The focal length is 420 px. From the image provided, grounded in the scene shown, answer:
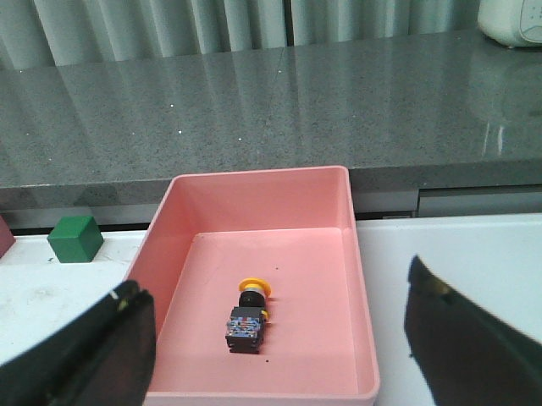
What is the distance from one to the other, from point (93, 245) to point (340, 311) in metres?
0.369

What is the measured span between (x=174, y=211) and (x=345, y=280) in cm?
23.7

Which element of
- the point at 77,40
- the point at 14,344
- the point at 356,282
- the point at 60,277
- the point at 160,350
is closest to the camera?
the point at 356,282

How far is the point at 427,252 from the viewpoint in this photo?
0.543 metres

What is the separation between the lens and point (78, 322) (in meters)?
0.090

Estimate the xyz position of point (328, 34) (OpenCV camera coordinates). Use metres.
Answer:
(0.156, -0.417, 1.098)

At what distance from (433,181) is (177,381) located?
39.8 cm

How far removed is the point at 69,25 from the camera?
114.6 centimetres

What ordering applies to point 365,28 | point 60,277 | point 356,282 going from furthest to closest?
point 365,28, point 60,277, point 356,282

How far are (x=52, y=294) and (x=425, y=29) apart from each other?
1.017 metres

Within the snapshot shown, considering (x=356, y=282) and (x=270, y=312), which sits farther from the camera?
(x=270, y=312)

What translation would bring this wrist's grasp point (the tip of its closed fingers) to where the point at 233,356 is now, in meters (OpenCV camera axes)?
(-0.040, 0.142, 0.330)

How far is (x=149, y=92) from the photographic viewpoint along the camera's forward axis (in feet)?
2.969

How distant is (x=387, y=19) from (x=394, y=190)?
65.0cm

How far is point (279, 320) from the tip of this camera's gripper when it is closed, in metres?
0.380

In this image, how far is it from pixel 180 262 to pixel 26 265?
24.6 cm

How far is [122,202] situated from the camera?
2.042 ft

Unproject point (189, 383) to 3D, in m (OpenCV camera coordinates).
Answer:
(-0.080, 0.194, 0.427)

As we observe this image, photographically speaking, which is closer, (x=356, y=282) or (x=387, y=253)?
(x=356, y=282)

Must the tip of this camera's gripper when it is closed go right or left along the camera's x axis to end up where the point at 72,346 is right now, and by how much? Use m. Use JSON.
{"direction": "left", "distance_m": 0.041}

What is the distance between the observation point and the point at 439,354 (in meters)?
0.096

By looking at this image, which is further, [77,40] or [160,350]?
[77,40]

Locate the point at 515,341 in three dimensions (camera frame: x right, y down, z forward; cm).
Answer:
(4.6, 2.8, 7.8)

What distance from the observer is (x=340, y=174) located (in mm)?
546

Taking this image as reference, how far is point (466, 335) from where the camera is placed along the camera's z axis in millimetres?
84

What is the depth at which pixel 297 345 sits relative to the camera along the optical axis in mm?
449

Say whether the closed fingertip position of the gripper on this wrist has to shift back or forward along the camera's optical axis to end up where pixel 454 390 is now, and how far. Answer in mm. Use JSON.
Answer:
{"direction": "back", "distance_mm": 27}
